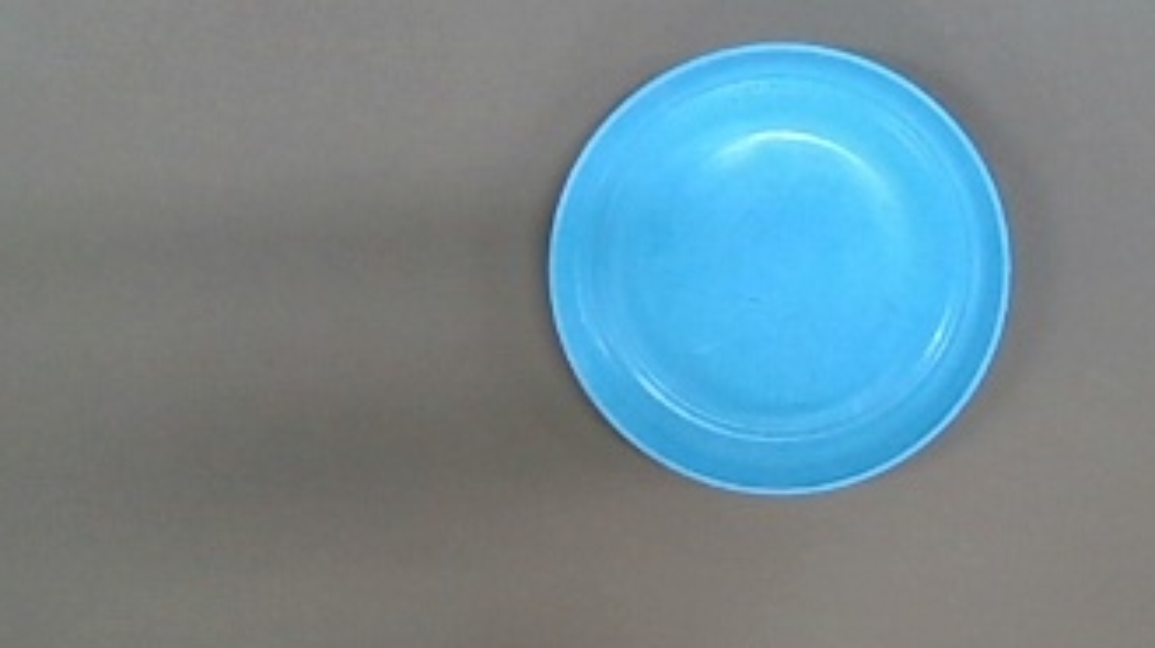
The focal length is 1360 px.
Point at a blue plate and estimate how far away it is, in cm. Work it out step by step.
Position in the image: (778, 239)
Opposite edges: (551, 269), (1009, 269)
Size in pixels = 1009 - 551 = 458 px
Actual size ≈ 19.8 cm
Distance = focal length * actual size / size in pixels = 1360 * 19.8 / 458 = 58.8 cm
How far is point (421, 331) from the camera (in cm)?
61.8
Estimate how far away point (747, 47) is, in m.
0.588
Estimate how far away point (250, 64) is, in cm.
59.6
